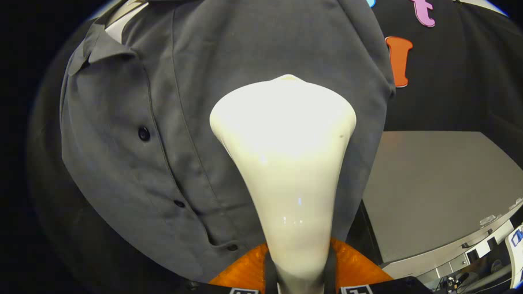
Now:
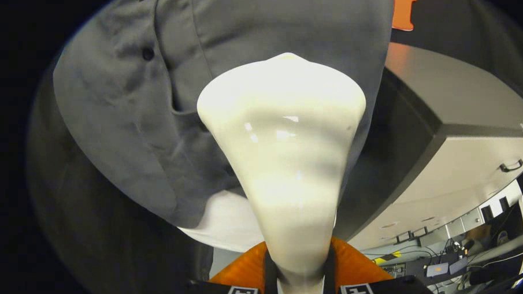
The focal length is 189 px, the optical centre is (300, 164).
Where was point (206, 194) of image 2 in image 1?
hidden
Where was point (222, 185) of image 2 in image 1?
hidden
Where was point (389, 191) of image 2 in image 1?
hidden
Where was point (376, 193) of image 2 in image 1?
hidden
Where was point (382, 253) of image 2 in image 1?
hidden
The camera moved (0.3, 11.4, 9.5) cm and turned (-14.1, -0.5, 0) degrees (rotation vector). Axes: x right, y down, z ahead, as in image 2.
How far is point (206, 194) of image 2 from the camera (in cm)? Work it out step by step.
Match in image 1: hidden, so can't triangulate
Depth ≈ 23.9 cm
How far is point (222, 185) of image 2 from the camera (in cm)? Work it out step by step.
Match in image 1: hidden, so can't triangulate
Depth ≈ 22.9 cm
